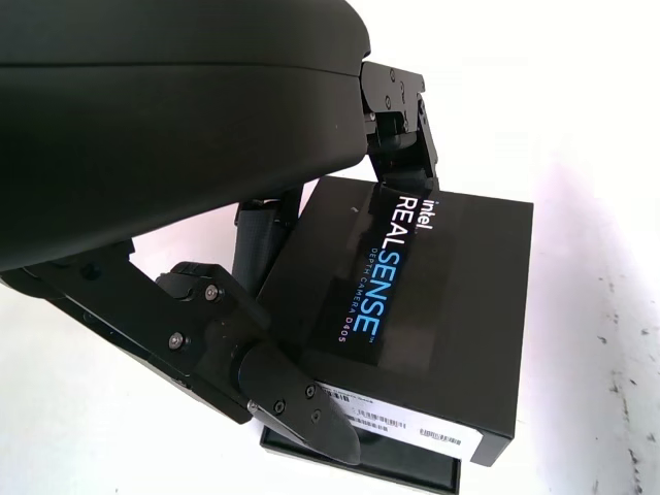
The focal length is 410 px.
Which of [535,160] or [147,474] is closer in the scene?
[147,474]

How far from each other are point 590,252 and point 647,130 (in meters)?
0.14

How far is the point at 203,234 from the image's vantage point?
27.9 cm

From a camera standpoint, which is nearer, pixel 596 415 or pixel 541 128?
pixel 596 415

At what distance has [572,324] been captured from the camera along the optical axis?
0.27 m

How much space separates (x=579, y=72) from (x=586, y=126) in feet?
0.21

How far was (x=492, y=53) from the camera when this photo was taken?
38.2 cm

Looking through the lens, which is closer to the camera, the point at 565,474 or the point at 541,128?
the point at 565,474

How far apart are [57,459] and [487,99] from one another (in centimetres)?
39.7

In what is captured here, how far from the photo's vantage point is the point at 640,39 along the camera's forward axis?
39.2 cm

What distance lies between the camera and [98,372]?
0.23 meters

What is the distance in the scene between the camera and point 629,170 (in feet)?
1.06

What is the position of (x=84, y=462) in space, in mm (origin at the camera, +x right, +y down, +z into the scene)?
(-129, 116, 212)

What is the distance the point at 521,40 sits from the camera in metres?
0.39

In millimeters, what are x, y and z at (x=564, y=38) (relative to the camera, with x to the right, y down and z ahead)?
(230, -200, 390)

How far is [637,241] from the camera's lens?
0.965ft

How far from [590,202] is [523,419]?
177mm

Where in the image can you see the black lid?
[422, 298]
